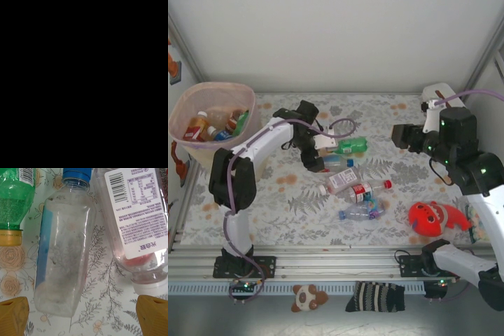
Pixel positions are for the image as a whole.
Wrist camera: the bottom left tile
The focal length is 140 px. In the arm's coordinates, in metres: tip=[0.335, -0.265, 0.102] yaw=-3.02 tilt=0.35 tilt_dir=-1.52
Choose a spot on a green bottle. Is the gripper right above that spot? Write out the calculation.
Green bottle: at (2, 196)
Where the gripper would land: (81, 281)
Gap right in the image ≈ -0.071 m
Gap up in the image ≈ 0.084 m
Image right, in the arm's axes = (cos(yaw), sin(yaw)) = (cos(-3.02), sin(-3.02)) = (-0.993, -0.121)
Image up, in the arm's axes = (-sin(yaw), cos(yaw)) = (0.121, -0.993)
Move = gap right · image right + gap up · image up = -0.071 · (-0.993, -0.121) + 0.084 · (0.121, -0.993) = (0.081, -0.075) m
New position = tip + move = (0.335, -0.265) + (0.081, -0.075) = (0.416, -0.340) m
Length of the move = √(0.081² + (-0.075)²) = 0.110 m
Lined up (within 0.02 m)? 0.110 ≥ 0.02, so no
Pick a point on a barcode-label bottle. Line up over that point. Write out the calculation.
Barcode-label bottle: at (137, 214)
Where the gripper would land: (81, 281)
Gap right in the image ≈ 0.060 m
Gap up in the image ≈ 0.069 m
Image right, in the arm's axes = (cos(yaw), sin(yaw)) = (cos(-3.02), sin(-3.02)) = (-0.993, -0.121)
Image up, in the arm's axes = (-sin(yaw), cos(yaw)) = (0.121, -0.993)
Move = gap right · image right + gap up · image up = 0.060 · (-0.993, -0.121) + 0.069 · (0.121, -0.993) = (-0.051, -0.076) m
New position = tip + move = (0.335, -0.265) + (-0.051, -0.076) = (0.284, -0.341) m
Length of the move = √((-0.051)² + (-0.076)²) = 0.092 m
Lined up before moving (within 0.02 m)? 0.092 ≥ 0.02, so no
